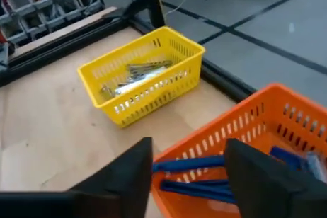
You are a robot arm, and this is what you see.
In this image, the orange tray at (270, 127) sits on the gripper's right.
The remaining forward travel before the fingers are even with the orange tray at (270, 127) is 11.5 centimeters.
